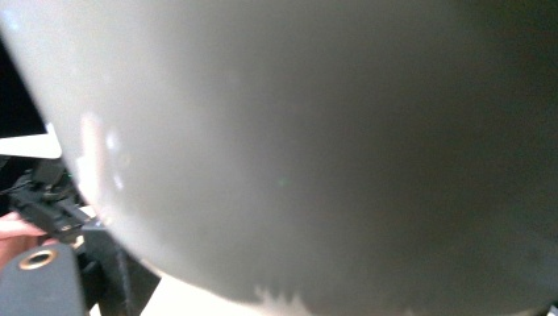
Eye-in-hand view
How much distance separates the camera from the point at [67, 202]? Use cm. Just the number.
32
